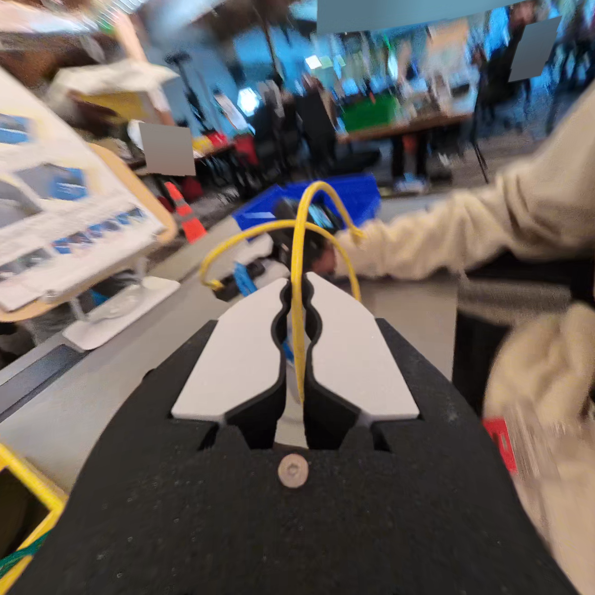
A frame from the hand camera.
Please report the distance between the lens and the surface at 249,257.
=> 0.380 metres
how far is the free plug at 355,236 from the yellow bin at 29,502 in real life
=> 0.499 metres
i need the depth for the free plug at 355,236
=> 0.366 metres
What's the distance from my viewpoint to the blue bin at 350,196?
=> 0.629 metres
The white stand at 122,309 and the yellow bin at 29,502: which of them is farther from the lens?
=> The white stand
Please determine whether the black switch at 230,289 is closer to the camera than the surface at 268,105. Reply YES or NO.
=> YES
